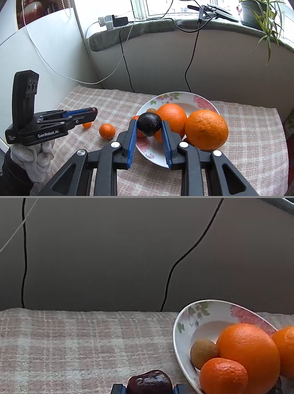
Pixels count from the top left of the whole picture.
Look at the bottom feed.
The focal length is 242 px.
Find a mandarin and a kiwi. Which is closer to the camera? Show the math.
Mandarin: pixel (223, 379), depth ≈ 17.7 cm
Kiwi: pixel (203, 351), depth ≈ 22.0 cm
Compare the depths: 17.7 < 22.0
Closer: mandarin
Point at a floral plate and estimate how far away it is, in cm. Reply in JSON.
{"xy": [188, 319], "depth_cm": 26.8}
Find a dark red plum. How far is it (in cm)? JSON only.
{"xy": [150, 393], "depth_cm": 11.5}
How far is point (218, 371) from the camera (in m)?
0.180
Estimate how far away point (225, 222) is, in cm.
38.8
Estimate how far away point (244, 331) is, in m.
0.219
